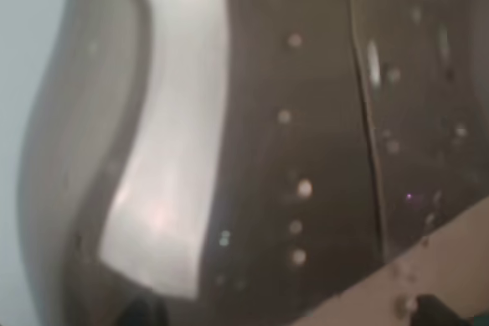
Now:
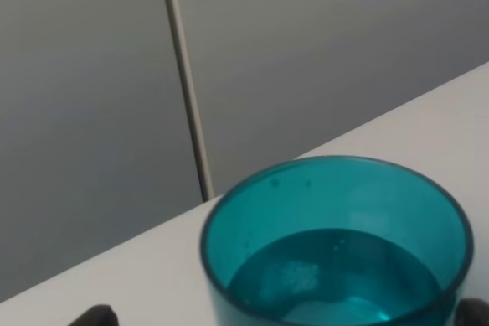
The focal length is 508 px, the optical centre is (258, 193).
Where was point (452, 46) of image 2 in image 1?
out of view
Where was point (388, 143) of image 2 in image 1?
out of view
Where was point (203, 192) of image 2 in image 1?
[378, 216]
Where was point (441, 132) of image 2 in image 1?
out of view
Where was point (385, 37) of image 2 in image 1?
out of view
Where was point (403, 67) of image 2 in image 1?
out of view
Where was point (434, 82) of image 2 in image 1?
out of view
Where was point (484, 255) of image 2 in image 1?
out of view
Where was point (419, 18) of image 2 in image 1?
out of view
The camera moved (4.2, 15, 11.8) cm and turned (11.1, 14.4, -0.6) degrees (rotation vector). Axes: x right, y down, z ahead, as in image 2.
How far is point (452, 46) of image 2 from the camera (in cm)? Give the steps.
Same point in image 1: out of view, so can't triangulate
Depth ≈ 56.9 cm
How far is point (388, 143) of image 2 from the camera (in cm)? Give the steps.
Same point in image 1: out of view, so can't triangulate
Depth ≈ 35.4 cm
